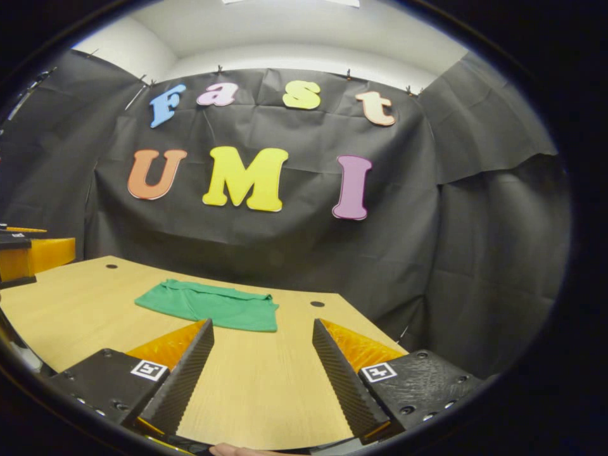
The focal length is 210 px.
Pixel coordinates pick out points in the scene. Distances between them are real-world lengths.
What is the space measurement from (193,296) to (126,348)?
0.345m

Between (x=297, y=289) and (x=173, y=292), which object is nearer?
(x=173, y=292)

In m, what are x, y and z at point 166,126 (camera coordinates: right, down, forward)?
(-0.711, -0.646, 0.785)

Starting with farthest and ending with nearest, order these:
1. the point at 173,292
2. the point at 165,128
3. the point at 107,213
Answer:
the point at 165,128 → the point at 107,213 → the point at 173,292

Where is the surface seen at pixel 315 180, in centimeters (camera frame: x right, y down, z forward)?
(5.2, -22.7, 84.5)

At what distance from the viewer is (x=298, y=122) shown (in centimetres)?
87.2

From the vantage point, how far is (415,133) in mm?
884

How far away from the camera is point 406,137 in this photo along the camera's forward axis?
87.6 centimetres

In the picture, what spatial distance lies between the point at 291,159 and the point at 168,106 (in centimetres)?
86.1

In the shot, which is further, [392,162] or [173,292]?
[392,162]

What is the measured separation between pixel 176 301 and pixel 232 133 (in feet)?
2.778

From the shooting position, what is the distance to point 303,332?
479 millimetres

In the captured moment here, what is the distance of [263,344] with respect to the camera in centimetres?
39.1

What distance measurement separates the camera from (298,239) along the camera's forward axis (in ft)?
2.759

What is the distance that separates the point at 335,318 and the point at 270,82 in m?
1.338

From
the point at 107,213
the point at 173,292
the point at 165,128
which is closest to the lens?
the point at 173,292

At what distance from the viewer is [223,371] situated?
0.263 metres

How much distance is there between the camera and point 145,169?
74.2 cm

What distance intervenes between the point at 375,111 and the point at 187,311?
1294mm

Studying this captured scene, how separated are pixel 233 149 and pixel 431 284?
1149 millimetres

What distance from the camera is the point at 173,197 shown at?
76.9 centimetres

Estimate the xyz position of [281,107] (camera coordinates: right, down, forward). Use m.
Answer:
(-0.082, -0.702, 0.868)

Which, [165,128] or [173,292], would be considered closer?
[173,292]
